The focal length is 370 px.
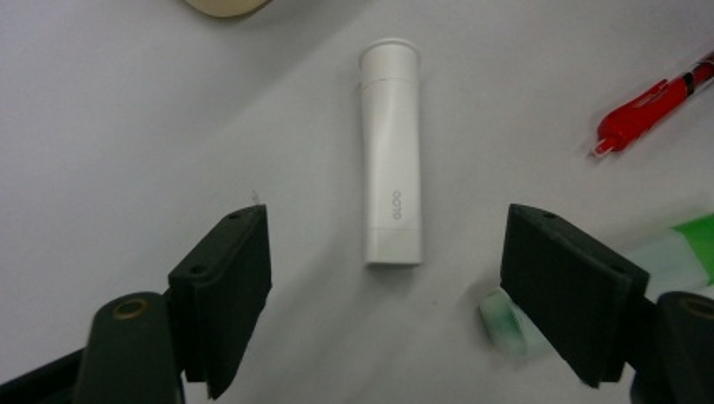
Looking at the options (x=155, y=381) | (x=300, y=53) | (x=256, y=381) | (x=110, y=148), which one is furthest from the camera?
(x=300, y=53)

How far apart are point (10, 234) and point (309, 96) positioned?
12.7 cm

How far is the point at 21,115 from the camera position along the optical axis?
0.498 feet

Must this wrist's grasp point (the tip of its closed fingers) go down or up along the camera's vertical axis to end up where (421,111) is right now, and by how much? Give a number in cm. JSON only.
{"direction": "up", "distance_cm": 4.8}

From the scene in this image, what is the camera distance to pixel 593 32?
187mm

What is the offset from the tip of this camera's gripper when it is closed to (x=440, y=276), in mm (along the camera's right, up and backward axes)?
(23, -22, -29)

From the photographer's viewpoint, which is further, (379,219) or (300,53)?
(300,53)

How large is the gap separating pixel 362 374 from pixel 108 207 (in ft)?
0.38

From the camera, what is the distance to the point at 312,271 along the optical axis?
140mm

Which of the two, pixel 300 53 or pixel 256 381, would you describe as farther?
pixel 300 53

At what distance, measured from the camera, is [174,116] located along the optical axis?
15.7 centimetres

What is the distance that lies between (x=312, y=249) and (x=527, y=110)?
11.8cm

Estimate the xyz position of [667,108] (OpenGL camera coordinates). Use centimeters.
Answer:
(14.0, 4.2, -16.3)

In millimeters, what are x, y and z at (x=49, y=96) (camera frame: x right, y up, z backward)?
(-132, 45, -156)

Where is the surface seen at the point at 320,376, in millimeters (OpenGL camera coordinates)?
(-13, -61, -128)

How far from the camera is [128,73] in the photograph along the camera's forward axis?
6.37 inches

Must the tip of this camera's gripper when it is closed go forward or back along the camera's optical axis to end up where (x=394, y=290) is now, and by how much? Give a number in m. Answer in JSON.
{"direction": "forward", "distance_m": 0.026}

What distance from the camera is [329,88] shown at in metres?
0.17

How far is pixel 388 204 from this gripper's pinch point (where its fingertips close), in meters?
0.02

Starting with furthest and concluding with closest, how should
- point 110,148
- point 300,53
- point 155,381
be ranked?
point 300,53 → point 110,148 → point 155,381

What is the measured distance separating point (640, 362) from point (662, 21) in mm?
211

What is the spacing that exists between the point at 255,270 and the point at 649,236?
163 millimetres

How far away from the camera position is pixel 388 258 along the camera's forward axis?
0.12m

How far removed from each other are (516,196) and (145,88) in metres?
0.17

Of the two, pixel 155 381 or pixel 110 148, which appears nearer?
pixel 155 381

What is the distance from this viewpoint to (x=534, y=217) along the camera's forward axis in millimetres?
87

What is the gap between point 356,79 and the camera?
0.17m
